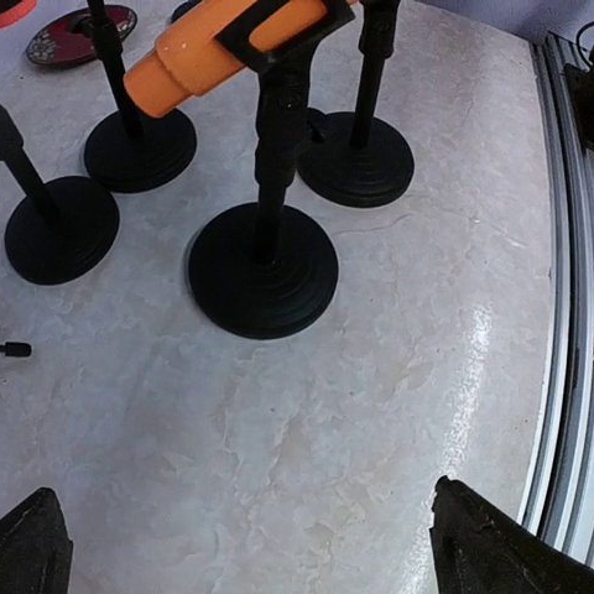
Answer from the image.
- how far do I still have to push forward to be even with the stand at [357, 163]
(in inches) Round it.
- 13 in
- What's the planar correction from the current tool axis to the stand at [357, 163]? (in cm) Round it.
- Right 10 cm and up 3 cm
